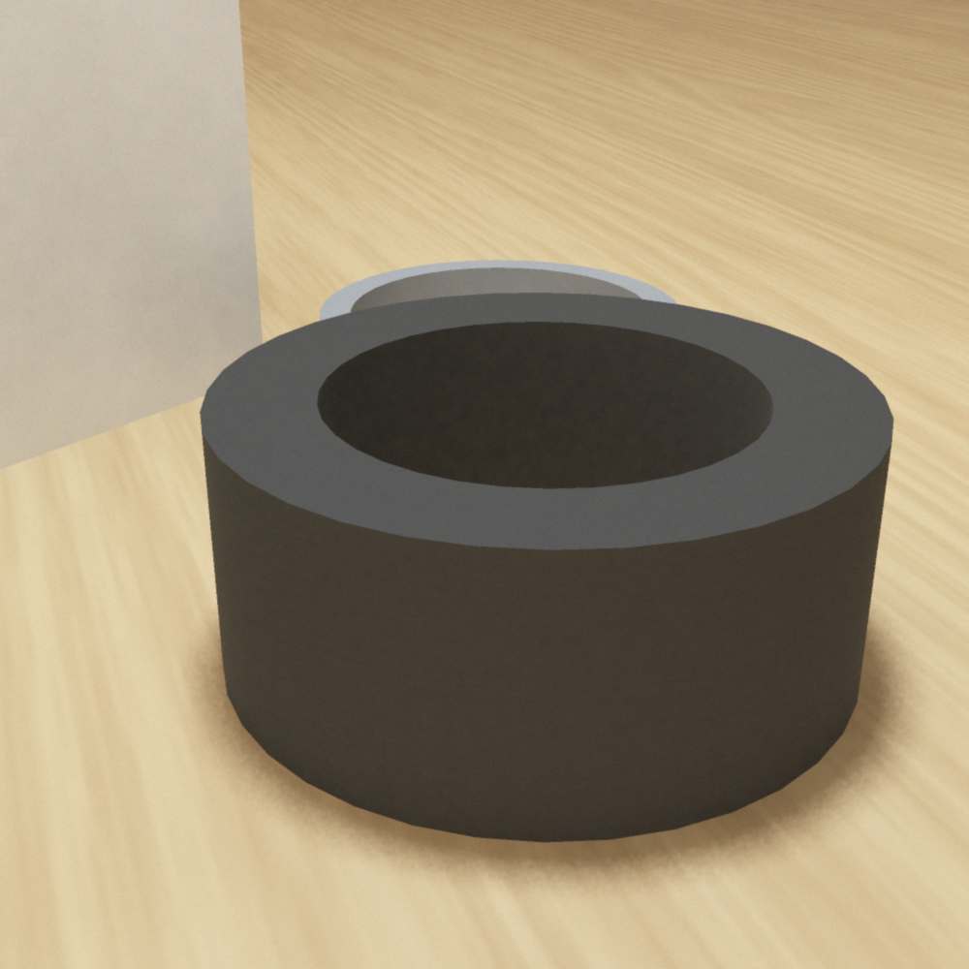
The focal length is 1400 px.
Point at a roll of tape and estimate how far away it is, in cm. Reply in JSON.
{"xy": [545, 595], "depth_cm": 18.7}
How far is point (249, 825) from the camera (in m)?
0.208
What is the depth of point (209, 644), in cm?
25.4
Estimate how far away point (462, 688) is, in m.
0.195
